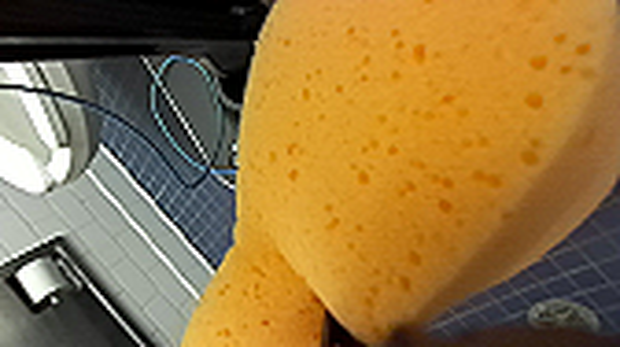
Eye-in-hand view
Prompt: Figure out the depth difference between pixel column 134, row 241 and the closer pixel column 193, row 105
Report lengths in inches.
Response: 19.3 in

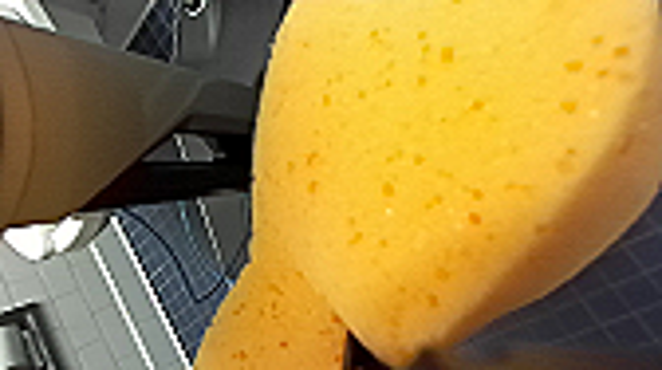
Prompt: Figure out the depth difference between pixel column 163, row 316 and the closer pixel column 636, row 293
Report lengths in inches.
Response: 19.5 in

